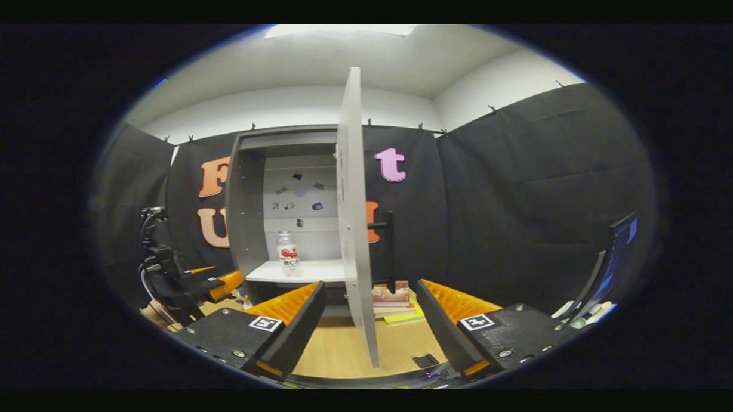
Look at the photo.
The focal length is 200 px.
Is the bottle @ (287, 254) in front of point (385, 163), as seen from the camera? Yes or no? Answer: Yes.
